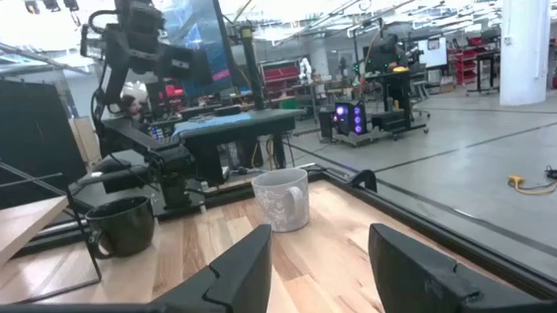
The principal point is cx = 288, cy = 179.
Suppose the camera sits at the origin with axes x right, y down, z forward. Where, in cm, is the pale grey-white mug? (-1.4, 1.2, 54.3)
